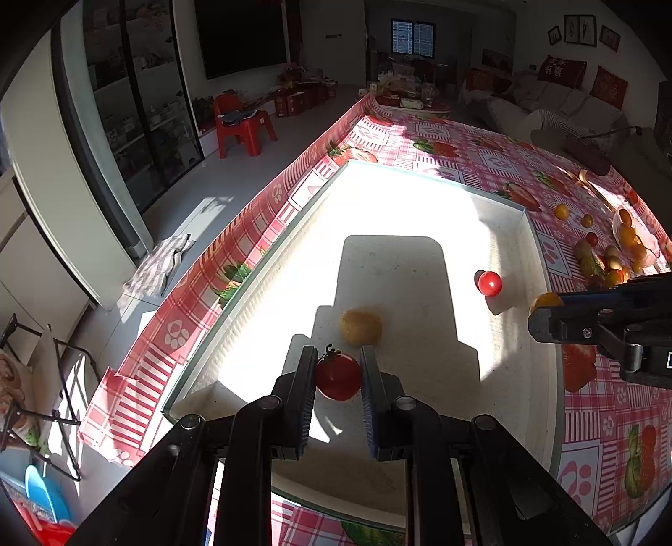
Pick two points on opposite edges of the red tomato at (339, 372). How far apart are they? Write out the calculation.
Actual size ≈ 2.2 cm
Endpoints: (325, 397), (350, 355)
Apparent size = √((350 − 325)² + (397 − 355)²) = 49 px
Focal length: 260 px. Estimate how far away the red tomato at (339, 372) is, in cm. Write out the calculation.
Distance = focal length × actual size / apparent size = 260 × 2.2 / 49 = 11.7 cm
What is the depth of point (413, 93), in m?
1.403
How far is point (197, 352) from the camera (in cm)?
12.2
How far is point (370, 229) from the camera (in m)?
0.229
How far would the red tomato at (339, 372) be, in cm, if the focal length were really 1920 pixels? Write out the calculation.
Distance = focal length × actual size / apparent size = 1920 × 2.2 / 49 = 86.2 cm
